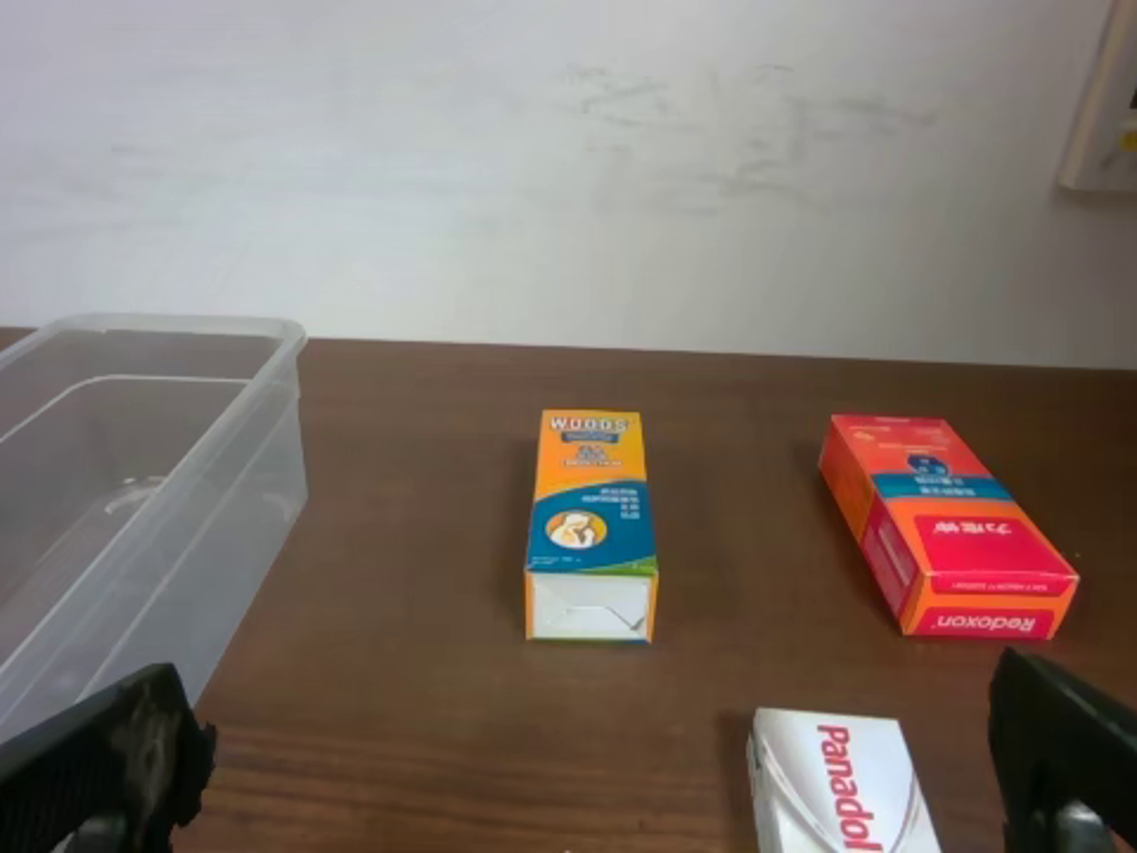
The container near (74, 498) or the white box near (837, 792), farther from camera? The container
